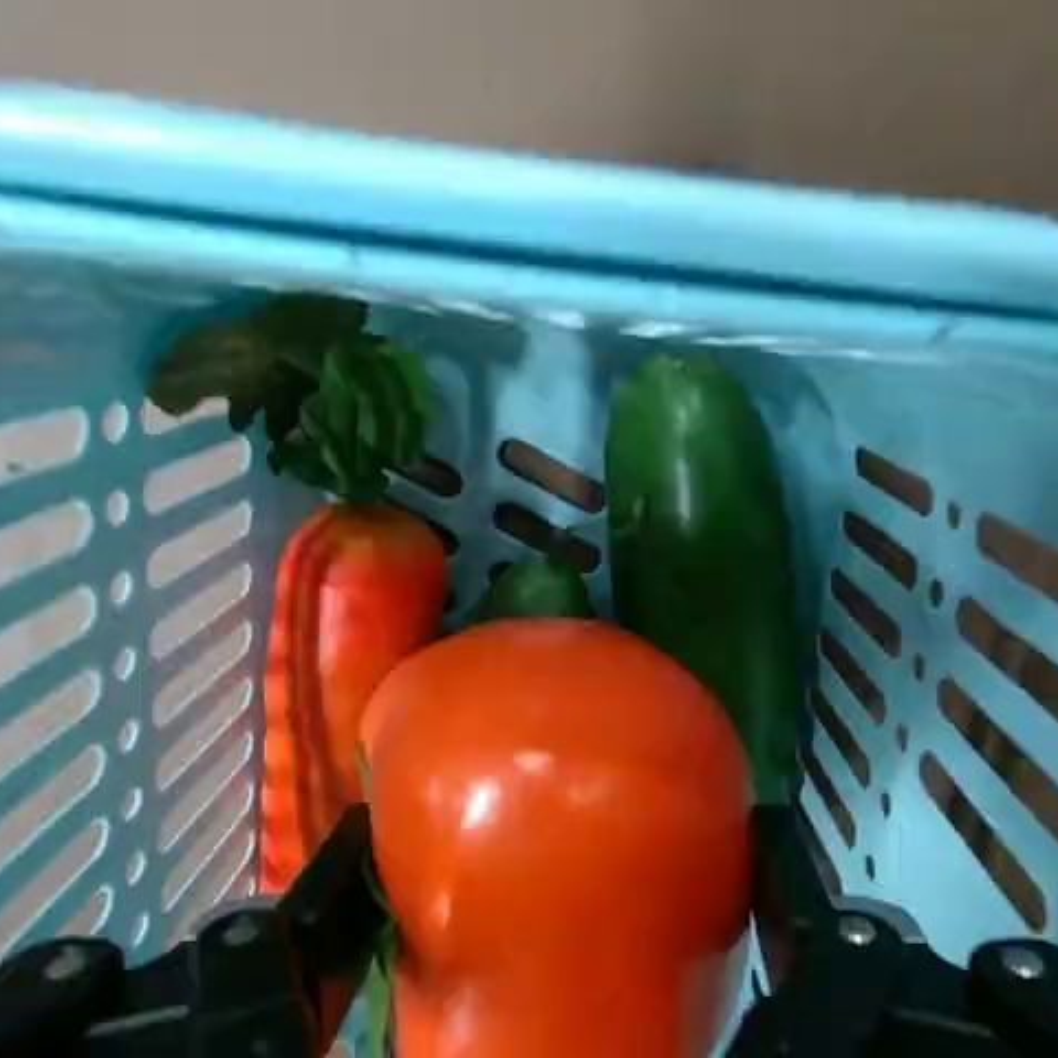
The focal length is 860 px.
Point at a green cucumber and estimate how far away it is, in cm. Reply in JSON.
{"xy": [699, 554], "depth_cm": 20.5}
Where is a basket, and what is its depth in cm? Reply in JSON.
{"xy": [576, 199], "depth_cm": 7.7}
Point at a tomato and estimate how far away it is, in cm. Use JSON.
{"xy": [554, 805], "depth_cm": 11.1}
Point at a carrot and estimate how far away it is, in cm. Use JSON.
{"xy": [342, 640], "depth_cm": 20.4}
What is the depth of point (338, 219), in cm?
7.9
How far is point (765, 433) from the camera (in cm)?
21.3
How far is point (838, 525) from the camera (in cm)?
22.7
